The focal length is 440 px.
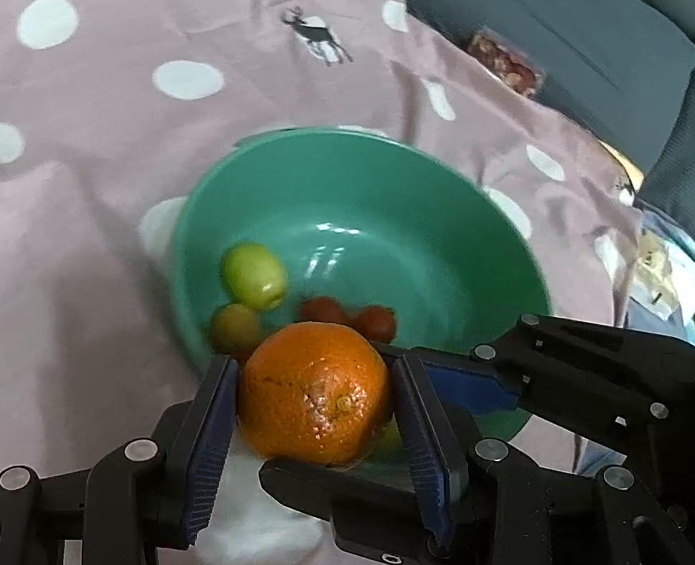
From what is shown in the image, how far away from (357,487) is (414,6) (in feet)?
2.31

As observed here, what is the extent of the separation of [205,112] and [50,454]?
0.30 meters

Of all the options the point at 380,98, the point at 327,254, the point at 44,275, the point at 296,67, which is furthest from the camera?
the point at 380,98

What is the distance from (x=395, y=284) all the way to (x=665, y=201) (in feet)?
2.20

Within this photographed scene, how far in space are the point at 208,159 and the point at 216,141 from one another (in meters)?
0.02

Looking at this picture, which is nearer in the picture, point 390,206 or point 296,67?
point 390,206

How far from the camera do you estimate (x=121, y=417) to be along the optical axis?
0.19 metres

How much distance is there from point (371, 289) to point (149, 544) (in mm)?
249

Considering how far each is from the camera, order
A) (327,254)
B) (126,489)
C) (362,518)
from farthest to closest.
1. (327,254)
2. (362,518)
3. (126,489)

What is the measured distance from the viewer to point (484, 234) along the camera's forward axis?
0.28 m

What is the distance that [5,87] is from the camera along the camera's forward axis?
0.28m

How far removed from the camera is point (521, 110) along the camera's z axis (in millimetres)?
587

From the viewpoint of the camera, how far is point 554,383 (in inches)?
4.96

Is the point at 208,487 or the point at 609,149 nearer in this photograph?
the point at 208,487

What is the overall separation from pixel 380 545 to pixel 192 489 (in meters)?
0.04

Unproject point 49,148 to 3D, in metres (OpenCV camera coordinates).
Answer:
(-0.226, -0.100, 0.269)

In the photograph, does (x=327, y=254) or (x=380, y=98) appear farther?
(x=380, y=98)

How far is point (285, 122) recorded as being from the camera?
37.4 cm

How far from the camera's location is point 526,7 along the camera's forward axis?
570mm

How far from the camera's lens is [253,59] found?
421 mm

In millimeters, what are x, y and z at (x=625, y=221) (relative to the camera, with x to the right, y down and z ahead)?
(388, -76, 521)

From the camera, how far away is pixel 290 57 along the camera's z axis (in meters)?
0.45

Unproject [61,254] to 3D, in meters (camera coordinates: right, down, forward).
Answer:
(-0.164, -0.013, 0.216)
